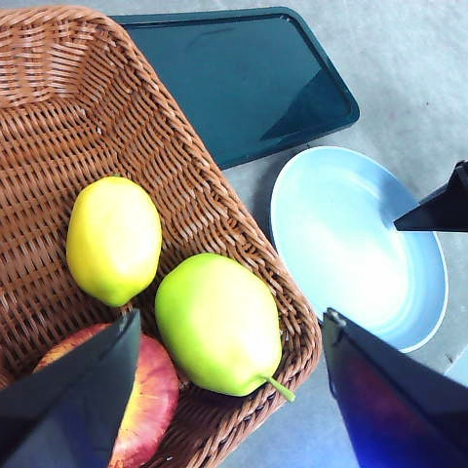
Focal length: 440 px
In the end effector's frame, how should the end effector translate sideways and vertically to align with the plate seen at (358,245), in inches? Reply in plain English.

Move the gripper 4.7 inches right and 3.5 inches down.

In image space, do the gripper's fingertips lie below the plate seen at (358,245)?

Yes.

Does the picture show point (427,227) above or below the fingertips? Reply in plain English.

In the picture, point (427,227) is above the fingertips.

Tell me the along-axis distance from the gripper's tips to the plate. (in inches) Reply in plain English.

11.5 inches.

